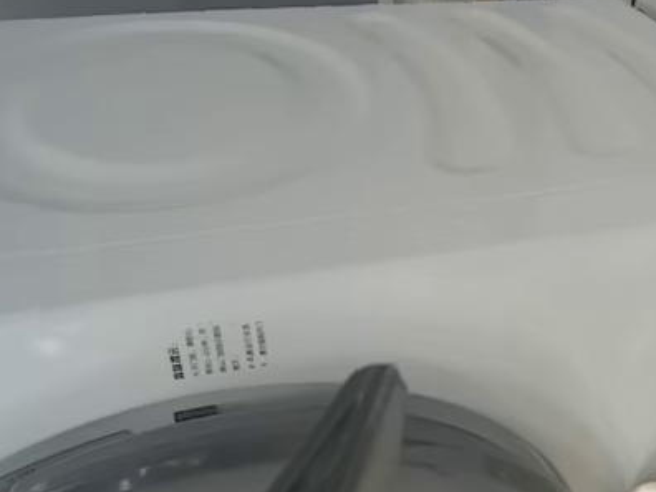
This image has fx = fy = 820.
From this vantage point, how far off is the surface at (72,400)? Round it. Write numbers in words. forty-three centimetres
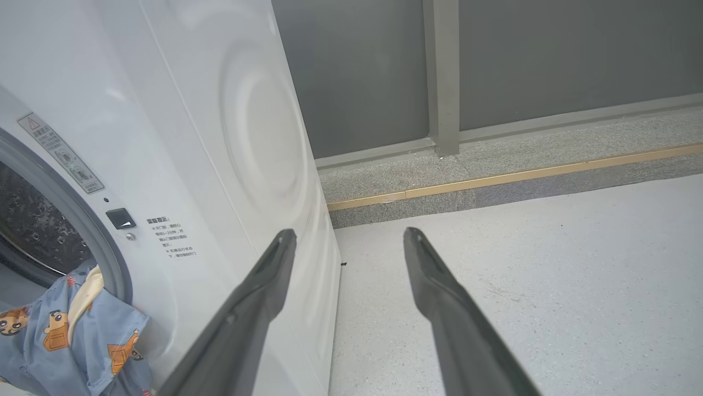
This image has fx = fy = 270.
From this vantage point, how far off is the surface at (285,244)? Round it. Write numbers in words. ten centimetres
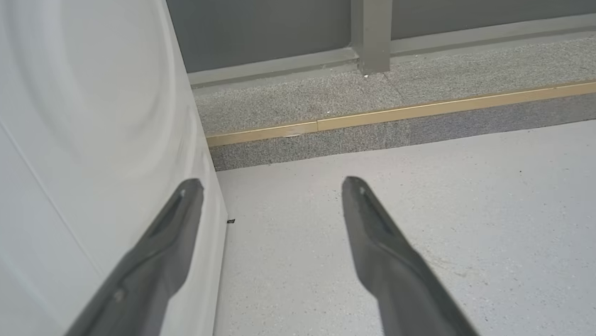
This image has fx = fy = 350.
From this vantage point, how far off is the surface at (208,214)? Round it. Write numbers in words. sixty-eight centimetres
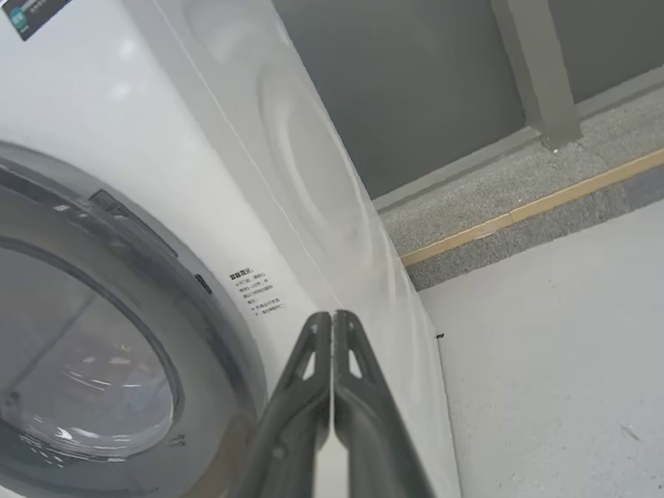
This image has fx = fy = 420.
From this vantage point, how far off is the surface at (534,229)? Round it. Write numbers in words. one hundred two centimetres
